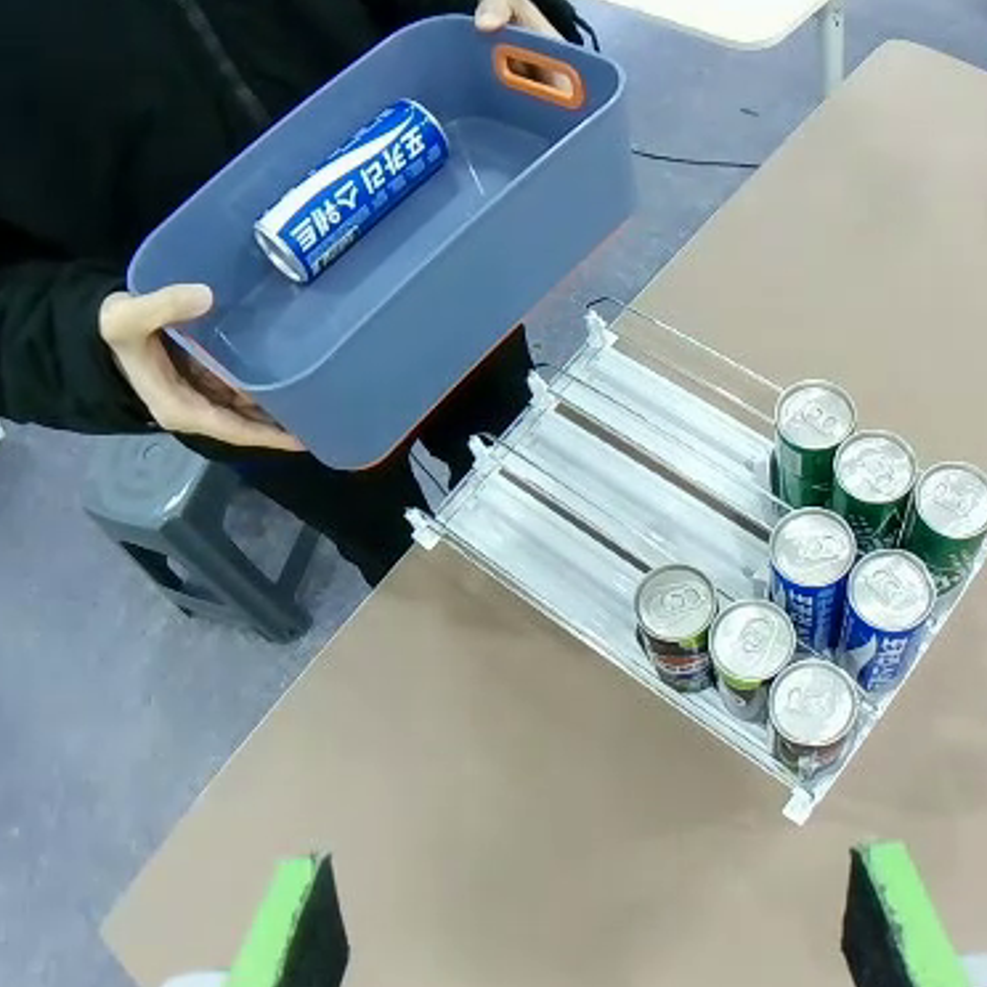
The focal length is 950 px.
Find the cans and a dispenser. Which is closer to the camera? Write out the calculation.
Cans: at (818, 592), depth: about 55.0 cm
Dispenser: at (619, 457), depth: about 75.6 cm
Compare the depths: 55.0 < 75.6
Closer to the camera: cans
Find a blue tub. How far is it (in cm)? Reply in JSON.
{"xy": [516, 192], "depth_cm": 47.9}
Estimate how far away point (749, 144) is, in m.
2.081
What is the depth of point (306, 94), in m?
0.606
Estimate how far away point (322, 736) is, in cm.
71.5
